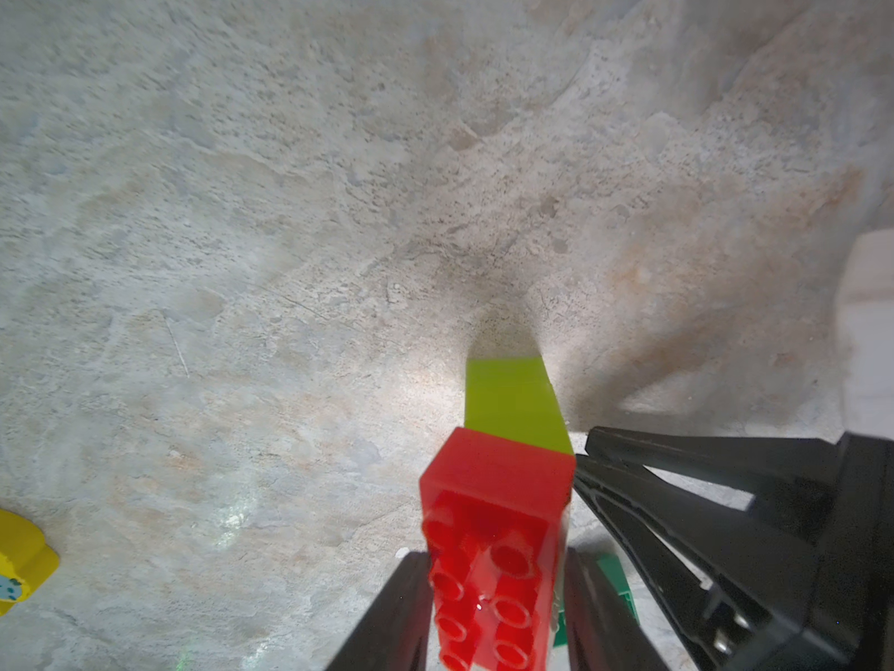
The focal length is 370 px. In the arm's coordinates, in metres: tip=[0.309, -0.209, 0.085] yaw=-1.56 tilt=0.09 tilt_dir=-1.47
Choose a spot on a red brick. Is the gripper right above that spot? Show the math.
Red brick: pixel (496, 523)
Where the gripper would land: (501, 565)
Gap right in the image: about -0.002 m
Gap up in the image: about 0.023 m
Image right, in the arm's axes = (cos(yaw), sin(yaw)) = (cos(-1.56), sin(-1.56)) = (0.011, -1.000)
Image up, in the arm's axes = (-sin(yaw), cos(yaw)) = (1.000, 0.011)
Move = gap right * image right + gap up * image up = -0.002 * (0.011, -1.000) + 0.023 * (1.000, 0.011) = (0.023, 0.002) m
Goal = tip + move = (0.309, -0.209) + (0.023, 0.002) = (0.332, -0.207) m
Length of the move = sqrt(0.023^2 + 0.002^2) = 0.023 m
Lined up (within 0.02 m)? 0.023 >= 0.02, so no
